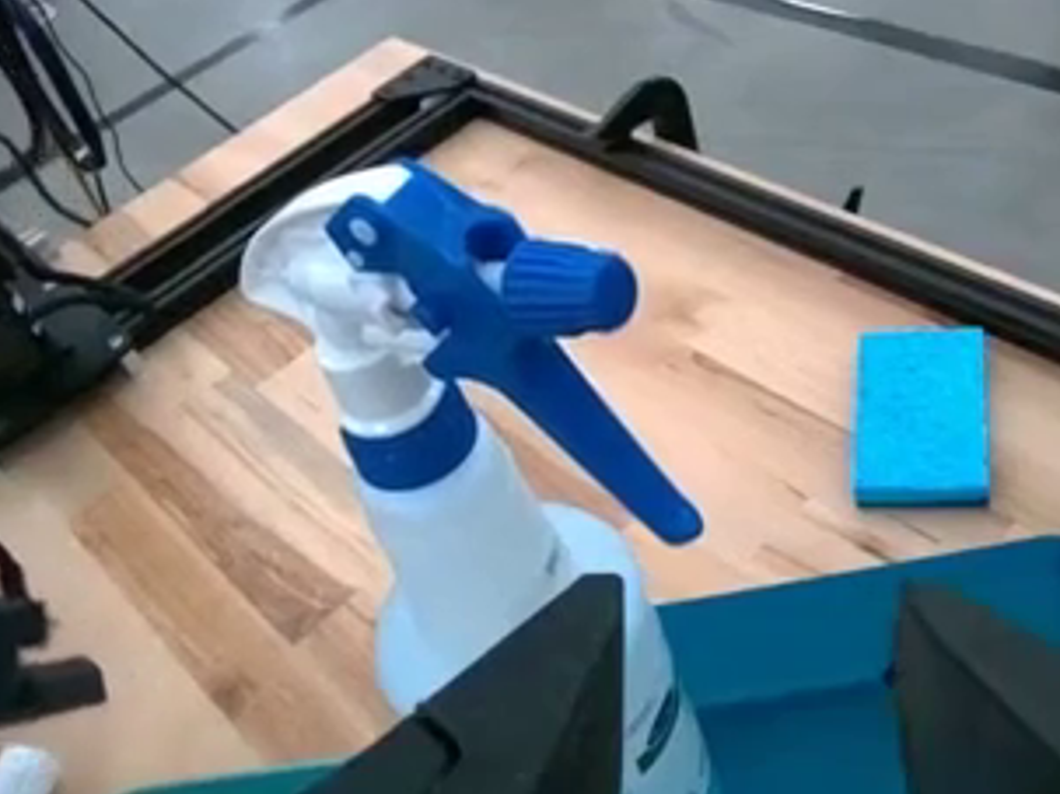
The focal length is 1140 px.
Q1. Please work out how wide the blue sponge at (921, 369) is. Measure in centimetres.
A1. around 6.0 centimetres

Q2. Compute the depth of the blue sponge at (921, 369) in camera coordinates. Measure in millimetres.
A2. around 576 millimetres

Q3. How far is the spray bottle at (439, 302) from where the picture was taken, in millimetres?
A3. around 219 millimetres

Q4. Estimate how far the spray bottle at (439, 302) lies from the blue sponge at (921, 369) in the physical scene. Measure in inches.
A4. around 15.7 inches

